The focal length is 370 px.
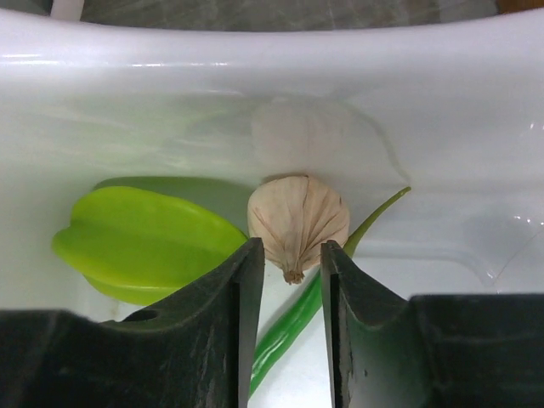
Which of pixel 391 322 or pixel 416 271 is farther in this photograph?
pixel 416 271

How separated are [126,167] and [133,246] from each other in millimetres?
36

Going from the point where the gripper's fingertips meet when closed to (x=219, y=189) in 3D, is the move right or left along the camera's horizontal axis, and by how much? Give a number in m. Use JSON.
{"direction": "left", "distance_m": 0.034}

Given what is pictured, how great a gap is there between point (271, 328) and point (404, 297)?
0.07 meters

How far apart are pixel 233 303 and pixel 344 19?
0.575ft

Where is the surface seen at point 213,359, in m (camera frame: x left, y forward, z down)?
(0.011, 0.072, 0.030)

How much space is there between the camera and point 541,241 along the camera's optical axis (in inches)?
7.09

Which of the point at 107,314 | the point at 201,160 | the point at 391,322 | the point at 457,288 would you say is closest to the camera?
the point at 391,322

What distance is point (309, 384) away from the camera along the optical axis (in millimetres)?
199

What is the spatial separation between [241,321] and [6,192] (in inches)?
4.71

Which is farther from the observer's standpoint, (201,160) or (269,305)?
(269,305)

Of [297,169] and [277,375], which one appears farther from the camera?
[277,375]

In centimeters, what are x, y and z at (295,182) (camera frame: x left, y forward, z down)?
(-1.1, 16.2, -1.0)

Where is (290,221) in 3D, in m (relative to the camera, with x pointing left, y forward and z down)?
(-0.008, 0.156, 0.007)

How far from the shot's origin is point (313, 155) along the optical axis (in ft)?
0.50

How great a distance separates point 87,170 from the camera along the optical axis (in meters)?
0.18

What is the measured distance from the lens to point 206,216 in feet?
0.57

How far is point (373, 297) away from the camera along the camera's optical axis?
0.08 m

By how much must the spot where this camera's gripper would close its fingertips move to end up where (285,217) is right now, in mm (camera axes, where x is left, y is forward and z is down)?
(2, 8, -12)

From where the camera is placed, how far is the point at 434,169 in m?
0.16

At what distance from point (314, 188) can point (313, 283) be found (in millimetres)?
60

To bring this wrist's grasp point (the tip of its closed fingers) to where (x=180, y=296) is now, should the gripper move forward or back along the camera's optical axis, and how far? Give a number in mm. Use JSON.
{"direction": "back", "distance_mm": 58}

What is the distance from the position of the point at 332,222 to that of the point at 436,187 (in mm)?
61

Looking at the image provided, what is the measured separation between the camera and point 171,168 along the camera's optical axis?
0.570ft

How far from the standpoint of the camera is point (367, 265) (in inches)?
7.67

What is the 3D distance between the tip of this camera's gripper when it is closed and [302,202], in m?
0.02

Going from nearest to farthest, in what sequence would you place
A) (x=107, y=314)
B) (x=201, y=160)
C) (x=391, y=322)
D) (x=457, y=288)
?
(x=391, y=322)
(x=201, y=160)
(x=457, y=288)
(x=107, y=314)
